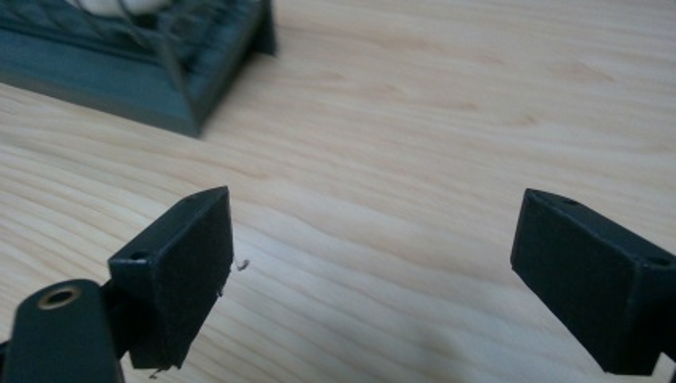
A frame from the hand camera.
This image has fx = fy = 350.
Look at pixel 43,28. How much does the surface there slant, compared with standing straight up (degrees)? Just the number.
53
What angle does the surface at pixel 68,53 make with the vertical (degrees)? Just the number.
75
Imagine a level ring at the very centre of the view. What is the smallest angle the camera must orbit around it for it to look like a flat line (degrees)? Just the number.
51
